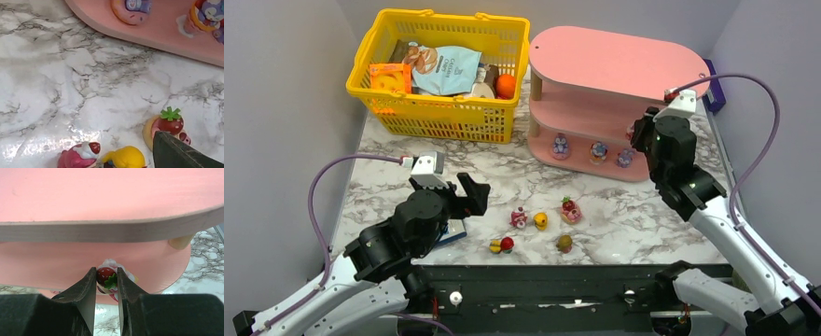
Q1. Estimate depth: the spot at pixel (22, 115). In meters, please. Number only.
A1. 0.369

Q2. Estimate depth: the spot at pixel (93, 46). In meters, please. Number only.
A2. 0.458

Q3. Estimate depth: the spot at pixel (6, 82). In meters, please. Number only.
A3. 0.373

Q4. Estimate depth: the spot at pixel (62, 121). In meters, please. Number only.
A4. 0.392

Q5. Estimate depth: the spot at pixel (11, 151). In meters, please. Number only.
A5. 0.347

